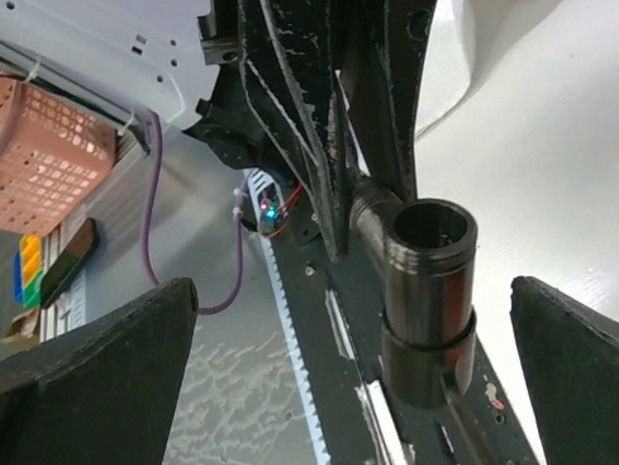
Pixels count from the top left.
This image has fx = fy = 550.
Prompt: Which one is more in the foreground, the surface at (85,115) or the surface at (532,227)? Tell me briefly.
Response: The surface at (532,227) is closer.

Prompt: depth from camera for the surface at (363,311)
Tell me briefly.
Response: That's 474 mm.

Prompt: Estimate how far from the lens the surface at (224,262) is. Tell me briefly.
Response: It's roughly 630 mm from the lens.

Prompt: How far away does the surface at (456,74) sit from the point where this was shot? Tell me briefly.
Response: I'd estimate 478 mm.

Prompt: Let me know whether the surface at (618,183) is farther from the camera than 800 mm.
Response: no

